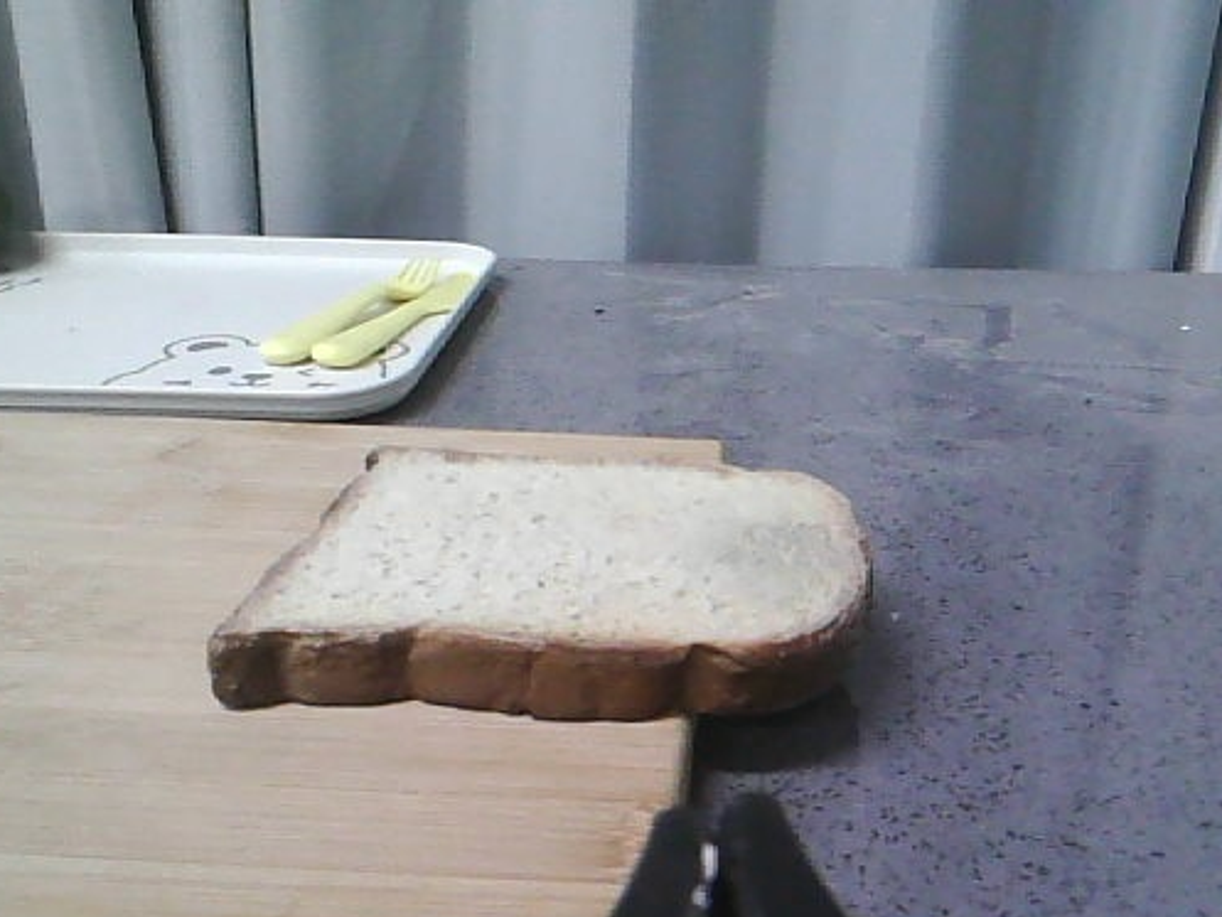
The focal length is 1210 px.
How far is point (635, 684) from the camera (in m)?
0.253
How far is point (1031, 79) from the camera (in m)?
0.701
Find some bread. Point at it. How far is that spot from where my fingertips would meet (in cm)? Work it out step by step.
Where the fingertips would meet: at (736, 894), depth ≈ 11.7 cm
Bread: at (569, 578), depth ≈ 28.0 cm
Ahead = object depth − fingertip depth = 28.0 − 11.7 = 16.3 cm
Right of the fingertips ≈ -3.5 cm
Down from the fingertips ≈ -2.8 cm
Total distance = √(ahead² + right² + down²) = √(16.3² + (-3.5)² + (-2.8)²) = 16.9 cm
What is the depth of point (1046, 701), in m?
0.297
